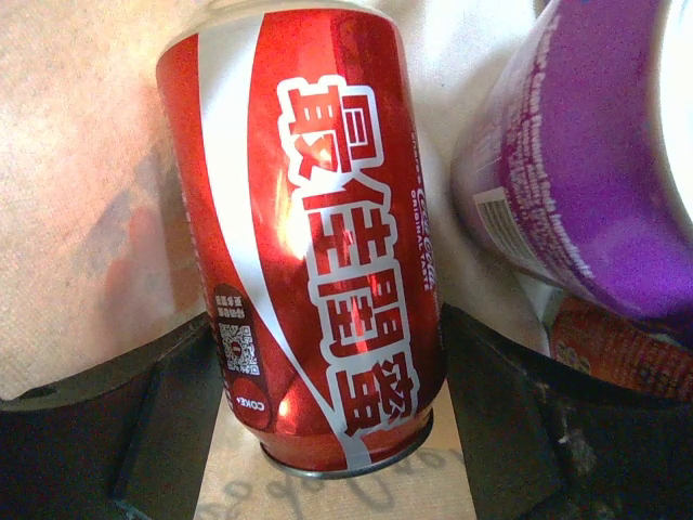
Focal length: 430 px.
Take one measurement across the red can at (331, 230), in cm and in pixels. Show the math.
Physical size ≈ 6.0 cm
Endpoints: (200, 260), (425, 210)
Size in pixels = √((425 - 200)² + (260 - 210)²) = 230 px
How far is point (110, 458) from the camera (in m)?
0.072
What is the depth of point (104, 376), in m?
0.085
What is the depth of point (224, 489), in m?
0.171
